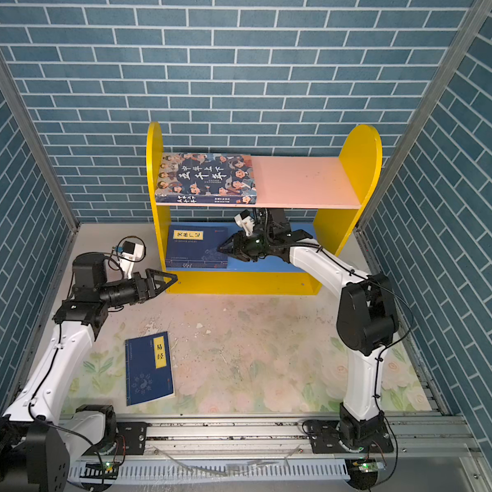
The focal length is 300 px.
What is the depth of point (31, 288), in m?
0.992
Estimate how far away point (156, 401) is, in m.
0.804
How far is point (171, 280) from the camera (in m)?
0.711
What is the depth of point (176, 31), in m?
0.769
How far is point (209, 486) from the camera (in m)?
0.691
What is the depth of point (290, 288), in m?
1.033
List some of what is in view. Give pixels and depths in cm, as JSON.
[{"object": "colourful cartoon history book", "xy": [183, 178], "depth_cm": 73.6}, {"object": "aluminium base rail", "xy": [148, 454], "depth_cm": 73.4}]
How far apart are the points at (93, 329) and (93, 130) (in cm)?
68.6
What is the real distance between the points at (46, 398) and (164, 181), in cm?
49.6
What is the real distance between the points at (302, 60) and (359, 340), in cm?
73.3
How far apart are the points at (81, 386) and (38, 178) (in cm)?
70.3
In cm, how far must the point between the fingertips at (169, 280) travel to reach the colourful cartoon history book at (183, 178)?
25.4
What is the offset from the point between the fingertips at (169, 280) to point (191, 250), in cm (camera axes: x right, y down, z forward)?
4.4, -7.5, 17.7
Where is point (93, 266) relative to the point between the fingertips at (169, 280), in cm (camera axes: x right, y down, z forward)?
-13.6, -4.3, -14.8
